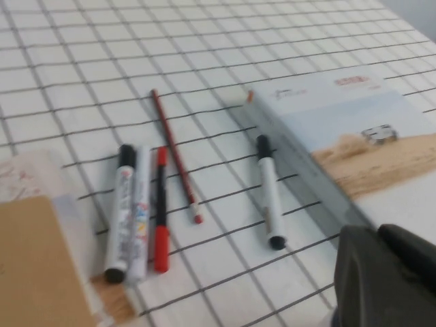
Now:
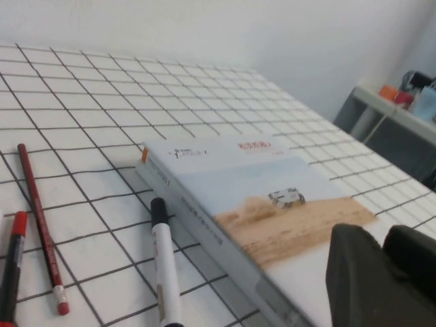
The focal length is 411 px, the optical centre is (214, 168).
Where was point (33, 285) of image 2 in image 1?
[175, 202]
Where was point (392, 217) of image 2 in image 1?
out of view
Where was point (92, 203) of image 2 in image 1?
[210, 139]
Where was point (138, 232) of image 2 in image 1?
[247, 164]
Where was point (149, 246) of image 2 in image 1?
[256, 176]
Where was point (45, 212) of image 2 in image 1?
[177, 146]
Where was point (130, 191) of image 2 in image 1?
[239, 128]
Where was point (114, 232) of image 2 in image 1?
[229, 163]
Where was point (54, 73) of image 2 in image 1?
[167, 16]
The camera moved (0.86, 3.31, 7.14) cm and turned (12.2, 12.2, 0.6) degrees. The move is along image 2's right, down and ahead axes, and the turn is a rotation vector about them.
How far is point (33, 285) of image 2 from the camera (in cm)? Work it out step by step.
Match in image 1: (175, 202)
Lens distortion: small
Corrected for the turn = (175, 202) rotated by (-12.2, -12.2, -0.6) degrees = (80, 298)
Disparity in x = 80 - 33 = 47 px
Pixels from centre = 80 - 214 = -134 px
Depth = (focal length * move right - pixels from centre * move ahead) / disparity = (411 * 0.86 - (-134) * 7.14) / 47 = (353.46 - (-956.76)) / 47 = 1310.22 / 47 = 27.9 cm
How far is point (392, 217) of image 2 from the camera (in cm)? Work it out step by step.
Match in image 1: out of view, so can't triangulate
Estimated depth ~ 55.4 cm
